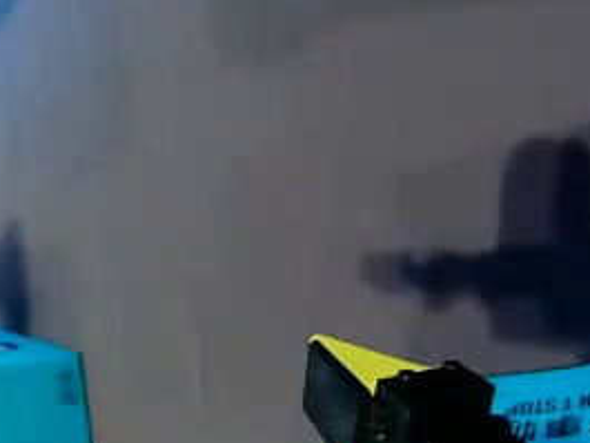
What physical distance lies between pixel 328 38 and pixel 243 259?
0.186m

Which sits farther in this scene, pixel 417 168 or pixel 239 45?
pixel 239 45

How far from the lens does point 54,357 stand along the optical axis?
0.505 metres

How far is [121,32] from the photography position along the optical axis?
45.9 centimetres

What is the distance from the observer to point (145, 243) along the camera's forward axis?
45.2cm

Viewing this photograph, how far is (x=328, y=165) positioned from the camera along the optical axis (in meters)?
0.340

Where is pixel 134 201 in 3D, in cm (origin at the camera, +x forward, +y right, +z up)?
(46.0, -16.3, 2.0)

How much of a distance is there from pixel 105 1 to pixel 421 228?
432 millimetres

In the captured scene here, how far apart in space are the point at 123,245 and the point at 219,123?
7.02 inches

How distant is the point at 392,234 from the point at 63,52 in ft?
1.569

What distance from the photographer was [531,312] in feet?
0.874

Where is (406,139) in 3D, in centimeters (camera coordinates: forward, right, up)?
(30.8, 7.7, 5.2)

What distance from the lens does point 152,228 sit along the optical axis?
0.447 m

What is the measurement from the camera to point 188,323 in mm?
424

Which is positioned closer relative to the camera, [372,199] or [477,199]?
[477,199]

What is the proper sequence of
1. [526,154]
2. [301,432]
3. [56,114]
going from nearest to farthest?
[526,154] < [301,432] < [56,114]

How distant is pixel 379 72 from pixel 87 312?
423 mm

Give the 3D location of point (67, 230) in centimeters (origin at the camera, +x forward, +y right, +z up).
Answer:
(53.3, -27.8, -1.5)

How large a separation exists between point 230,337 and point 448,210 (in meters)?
0.211

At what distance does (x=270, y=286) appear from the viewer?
0.372m

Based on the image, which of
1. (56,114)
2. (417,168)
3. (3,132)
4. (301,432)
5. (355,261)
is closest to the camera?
(417,168)

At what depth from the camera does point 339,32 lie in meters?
0.326
